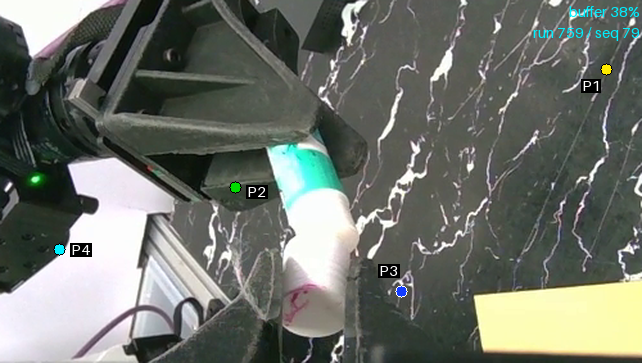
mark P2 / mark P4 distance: 0.150 metres.
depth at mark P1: 0.344 metres.
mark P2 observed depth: 0.223 metres.
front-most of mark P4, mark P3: Mark P4.
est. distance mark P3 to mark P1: 0.237 metres.
